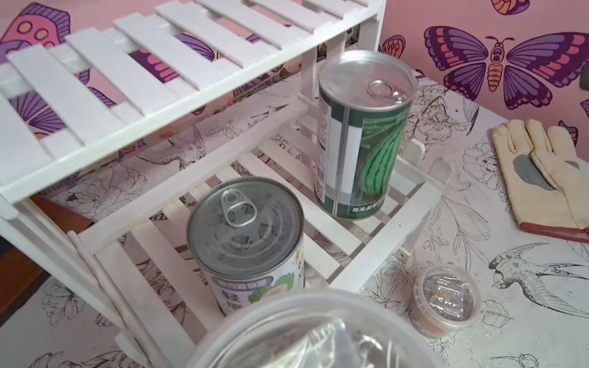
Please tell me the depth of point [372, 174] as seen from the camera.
25.6 cm
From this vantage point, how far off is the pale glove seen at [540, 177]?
49.0 cm
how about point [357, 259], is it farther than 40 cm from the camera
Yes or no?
no
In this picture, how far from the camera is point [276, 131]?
37.9 cm
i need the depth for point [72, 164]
15.6 cm
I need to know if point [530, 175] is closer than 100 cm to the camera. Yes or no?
yes
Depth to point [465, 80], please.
68.1 cm
